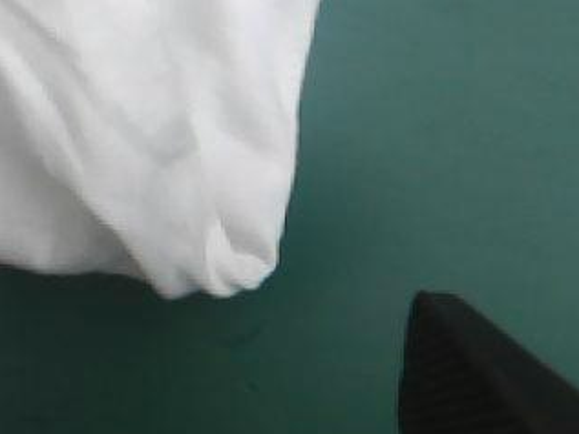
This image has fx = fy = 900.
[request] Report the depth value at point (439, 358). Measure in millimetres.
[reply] 113 mm
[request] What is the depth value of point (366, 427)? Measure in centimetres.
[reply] 19.1 cm
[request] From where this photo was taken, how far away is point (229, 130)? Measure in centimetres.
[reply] 16.4 cm
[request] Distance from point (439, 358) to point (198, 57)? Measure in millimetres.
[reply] 74 mm
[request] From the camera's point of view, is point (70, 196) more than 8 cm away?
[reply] yep
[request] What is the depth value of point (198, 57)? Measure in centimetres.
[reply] 16.2 cm
